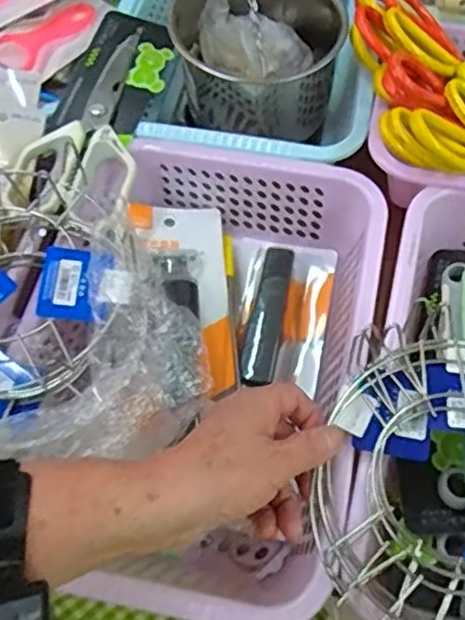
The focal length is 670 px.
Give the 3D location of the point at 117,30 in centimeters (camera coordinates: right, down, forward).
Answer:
(-10.7, -26.2, 61.2)

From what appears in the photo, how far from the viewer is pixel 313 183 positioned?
552 mm

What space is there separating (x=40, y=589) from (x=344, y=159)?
1.306 ft

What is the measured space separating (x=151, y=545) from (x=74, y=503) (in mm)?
49

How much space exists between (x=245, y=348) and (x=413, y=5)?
1.161 ft

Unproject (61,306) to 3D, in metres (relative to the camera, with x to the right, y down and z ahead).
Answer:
(-0.115, -0.003, 0.463)

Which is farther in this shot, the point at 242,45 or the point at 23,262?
the point at 242,45

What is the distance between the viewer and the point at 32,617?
0.30m

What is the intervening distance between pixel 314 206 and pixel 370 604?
31.0cm

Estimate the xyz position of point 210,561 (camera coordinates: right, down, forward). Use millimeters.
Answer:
(-14, 179, 498)

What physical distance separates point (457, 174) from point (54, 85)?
1.284 feet

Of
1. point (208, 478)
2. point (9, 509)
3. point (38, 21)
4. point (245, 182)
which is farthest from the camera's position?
point (38, 21)

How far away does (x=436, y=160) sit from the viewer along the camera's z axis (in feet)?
1.72

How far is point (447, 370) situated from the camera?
1.415ft

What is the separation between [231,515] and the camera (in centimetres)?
35.9

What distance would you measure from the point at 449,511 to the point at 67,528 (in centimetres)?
26.1

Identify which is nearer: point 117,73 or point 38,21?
point 117,73

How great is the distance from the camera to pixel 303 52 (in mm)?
611

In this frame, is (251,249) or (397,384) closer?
(397,384)

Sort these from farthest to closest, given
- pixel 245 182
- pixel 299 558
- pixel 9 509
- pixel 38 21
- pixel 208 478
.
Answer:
pixel 38 21
pixel 245 182
pixel 299 558
pixel 208 478
pixel 9 509

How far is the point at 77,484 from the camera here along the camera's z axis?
33.7cm

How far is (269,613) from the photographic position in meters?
0.41

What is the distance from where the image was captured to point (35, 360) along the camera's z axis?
0.48m
